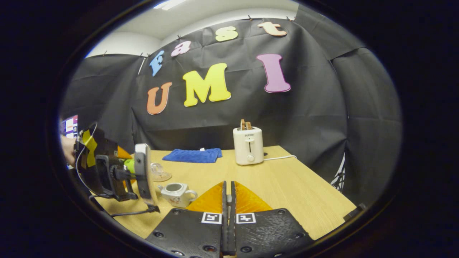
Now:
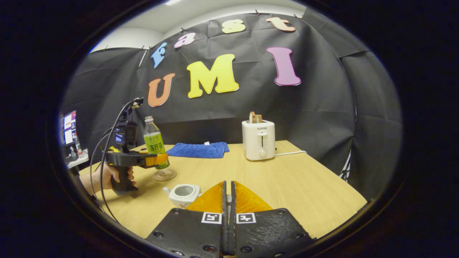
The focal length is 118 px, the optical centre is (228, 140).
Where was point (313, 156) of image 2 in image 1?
[304, 160]
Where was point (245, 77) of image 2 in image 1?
[236, 86]
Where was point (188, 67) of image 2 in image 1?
[183, 76]
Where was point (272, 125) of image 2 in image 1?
[260, 132]
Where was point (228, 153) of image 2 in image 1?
[221, 159]
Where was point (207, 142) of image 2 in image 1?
[202, 148]
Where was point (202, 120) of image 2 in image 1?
[197, 128]
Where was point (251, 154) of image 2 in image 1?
[240, 159]
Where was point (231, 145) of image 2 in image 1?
[224, 151]
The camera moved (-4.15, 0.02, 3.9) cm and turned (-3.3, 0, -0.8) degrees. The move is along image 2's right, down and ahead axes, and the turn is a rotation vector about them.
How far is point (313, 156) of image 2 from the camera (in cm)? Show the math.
Match in image 1: (304, 160)
Lens distortion: too large to triangulate
Depth ≈ 60.6 cm
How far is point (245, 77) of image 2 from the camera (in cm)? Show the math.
Match in image 1: (236, 86)
Lens distortion: too large to triangulate
Depth ≈ 60.7 cm
